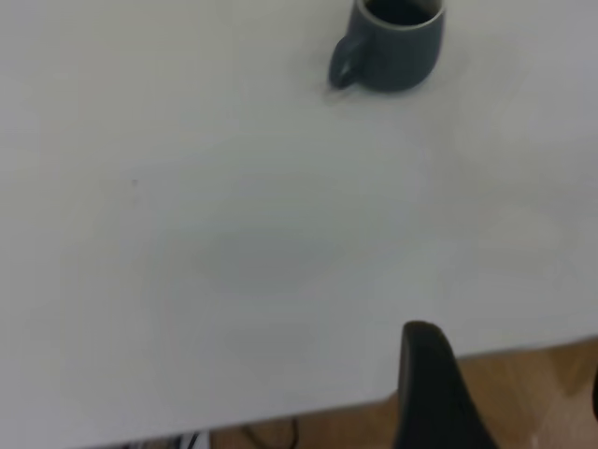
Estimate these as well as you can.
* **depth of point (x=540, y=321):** 48.0 cm
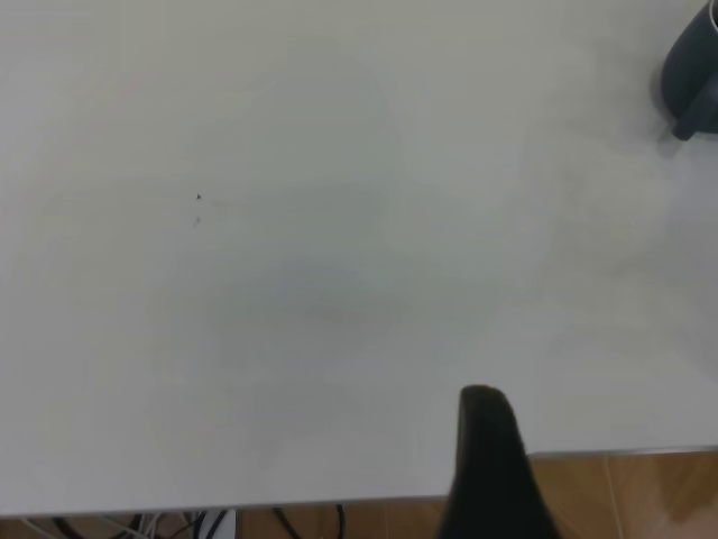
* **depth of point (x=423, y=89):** 57.7 cm
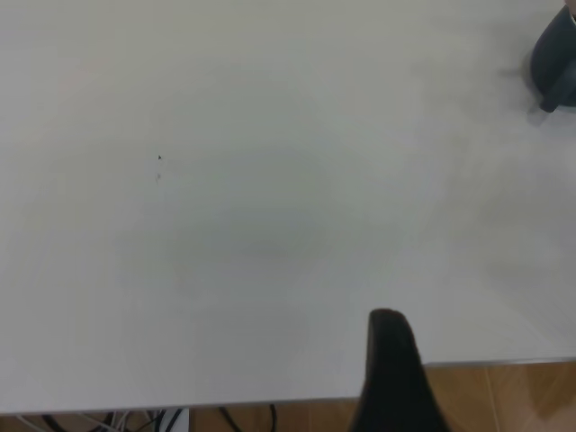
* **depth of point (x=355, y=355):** 10.3 cm
